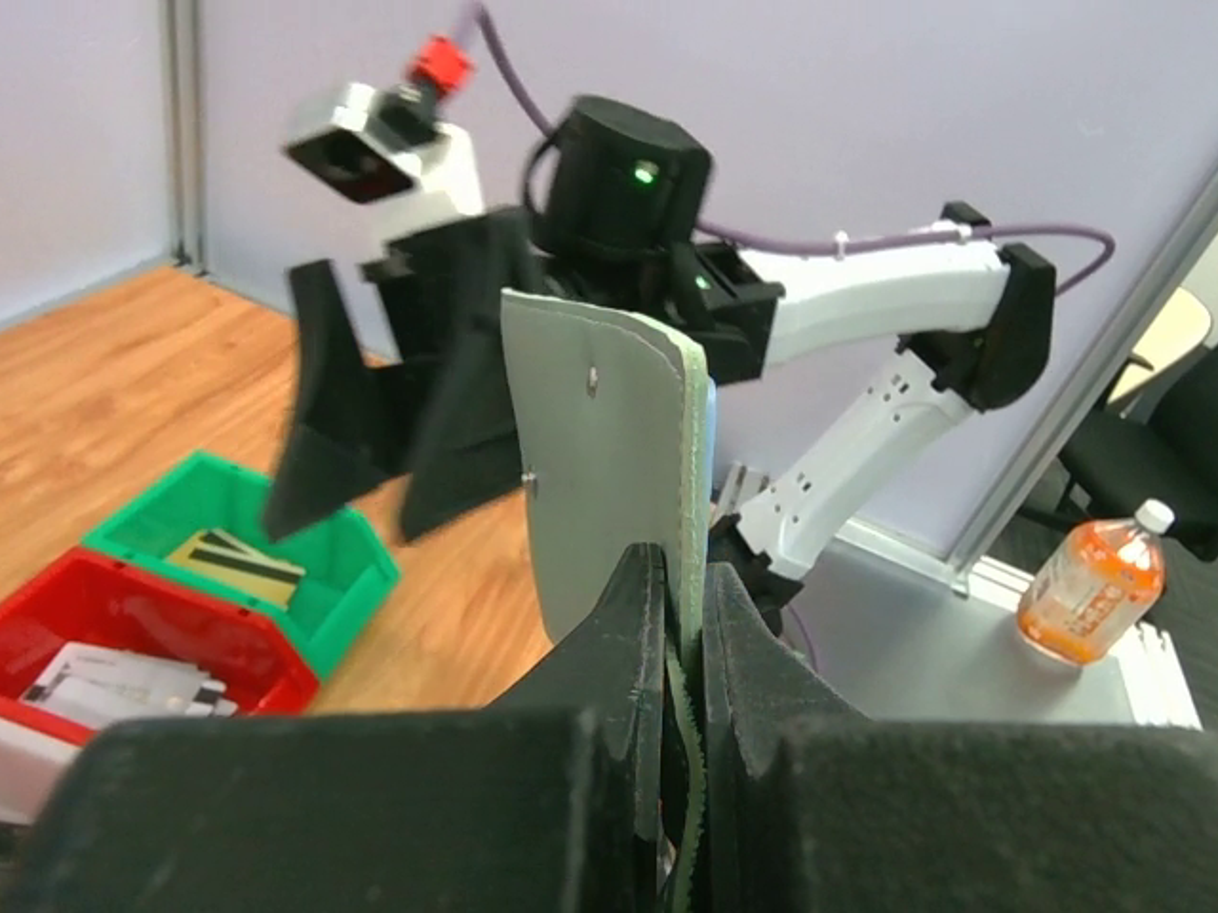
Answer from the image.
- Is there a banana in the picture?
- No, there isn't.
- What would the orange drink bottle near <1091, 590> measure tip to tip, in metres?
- It's about 0.21 meters long.
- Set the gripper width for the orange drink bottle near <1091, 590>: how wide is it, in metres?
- Just about 0.10 meters.
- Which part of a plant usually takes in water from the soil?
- The roots
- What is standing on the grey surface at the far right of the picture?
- A bottle of orange drink
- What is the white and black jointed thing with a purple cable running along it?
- It is a robot arm with a black gripper on its end.
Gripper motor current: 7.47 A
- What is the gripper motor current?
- 7.47 A
